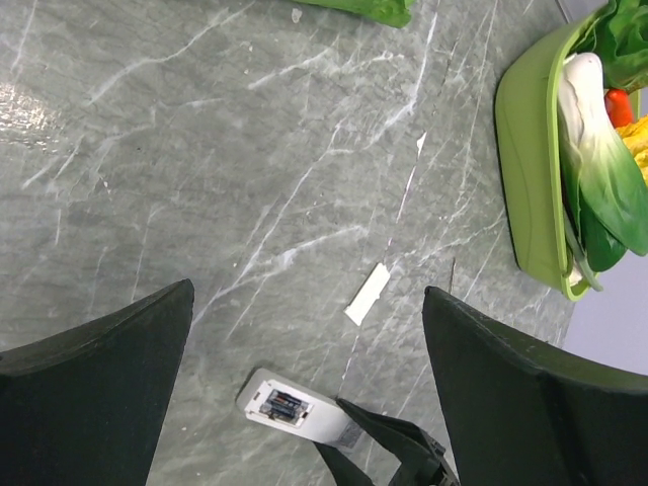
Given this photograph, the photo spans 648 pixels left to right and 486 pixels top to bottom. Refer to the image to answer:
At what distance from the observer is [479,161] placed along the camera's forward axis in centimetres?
47.6

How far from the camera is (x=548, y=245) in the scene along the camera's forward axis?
0.50 meters

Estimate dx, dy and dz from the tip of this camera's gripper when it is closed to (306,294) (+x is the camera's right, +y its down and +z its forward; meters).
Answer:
(-0.008, 0.024, 0.192)

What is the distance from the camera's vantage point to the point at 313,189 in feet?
1.07

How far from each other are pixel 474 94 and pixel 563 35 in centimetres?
10.4

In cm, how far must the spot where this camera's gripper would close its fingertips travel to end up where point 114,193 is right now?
15.3

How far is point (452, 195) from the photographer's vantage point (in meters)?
0.45

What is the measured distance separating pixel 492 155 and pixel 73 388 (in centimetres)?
51.1

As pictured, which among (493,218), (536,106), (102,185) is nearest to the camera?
(102,185)

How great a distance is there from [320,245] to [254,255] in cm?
6.4

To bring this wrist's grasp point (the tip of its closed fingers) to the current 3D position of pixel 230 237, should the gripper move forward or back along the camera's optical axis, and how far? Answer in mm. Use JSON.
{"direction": "forward", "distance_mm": 138}

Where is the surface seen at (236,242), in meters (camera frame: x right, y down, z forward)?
(-0.063, -0.002, 0.290)

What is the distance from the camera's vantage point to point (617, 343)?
753mm

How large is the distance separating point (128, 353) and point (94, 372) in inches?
0.58

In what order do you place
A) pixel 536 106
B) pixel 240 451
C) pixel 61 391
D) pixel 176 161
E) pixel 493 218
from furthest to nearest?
pixel 493 218, pixel 536 106, pixel 240 451, pixel 176 161, pixel 61 391

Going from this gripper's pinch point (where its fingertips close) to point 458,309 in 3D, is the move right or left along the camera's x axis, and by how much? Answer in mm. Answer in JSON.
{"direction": "right", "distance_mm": 45}

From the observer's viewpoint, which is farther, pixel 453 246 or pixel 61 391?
pixel 453 246

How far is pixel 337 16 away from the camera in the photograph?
31.2 cm

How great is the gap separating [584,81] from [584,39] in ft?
0.19

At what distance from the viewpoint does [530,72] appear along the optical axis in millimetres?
427

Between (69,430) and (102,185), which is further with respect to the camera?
(102,185)

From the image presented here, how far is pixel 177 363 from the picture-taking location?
0.14m

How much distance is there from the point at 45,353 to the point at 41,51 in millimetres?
194

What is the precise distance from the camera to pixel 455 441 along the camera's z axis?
0.367 ft

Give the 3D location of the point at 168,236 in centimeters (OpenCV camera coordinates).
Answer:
(-10.1, -0.6, 25.9)

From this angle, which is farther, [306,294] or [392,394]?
[392,394]

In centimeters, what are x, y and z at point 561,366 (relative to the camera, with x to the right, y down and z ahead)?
(4.6, 2.3, 7.6)
